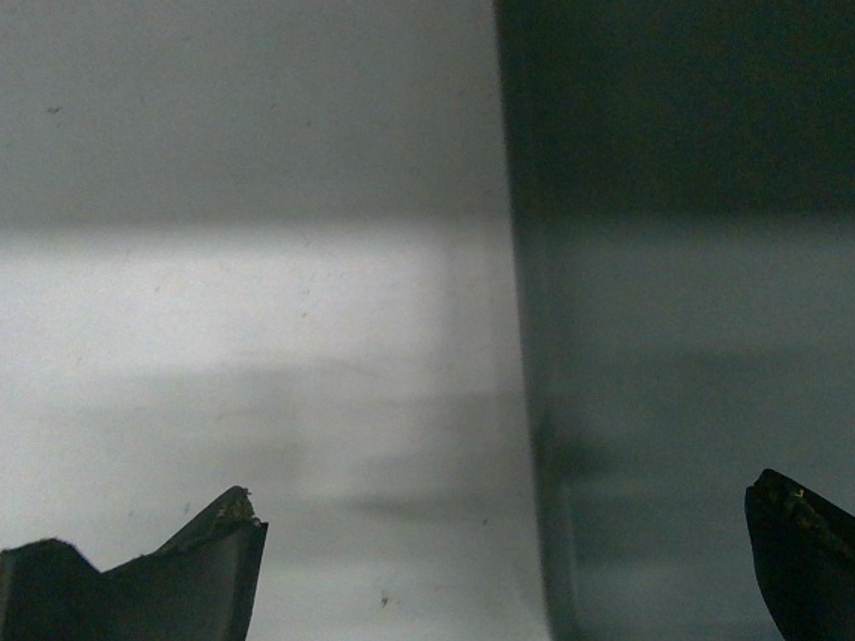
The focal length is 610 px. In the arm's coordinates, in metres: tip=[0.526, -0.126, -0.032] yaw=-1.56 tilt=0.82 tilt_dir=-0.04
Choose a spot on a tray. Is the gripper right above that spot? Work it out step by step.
Tray: pixel (540, 444)
Going straight down, the gripper lands at: (480, 516)
Error right in the picture: about 0.015 m
Error up in the picture: about 0.016 m
Picture right, in the arm's axes = (cos(yaw), sin(yaw)) = (cos(-1.56), sin(-1.56)) = (0.011, -1.000)
Picture up, in the arm's axes = (-sin(yaw), cos(yaw)) = (1.000, 0.011)
Move = error right * picture right + error up * picture up = 0.015 * (0.011, -1.000) + 0.016 * (1.000, 0.011) = (0.016, -0.015) m
Target = tip + move = (0.526, -0.126) + (0.016, -0.015) = (0.542, -0.141) m
Length of the move = sqrt(0.016^2 + (-0.015)^2) = 0.022 m
Lined up (within 0.02 m)? 0.022 >= 0.02, so no
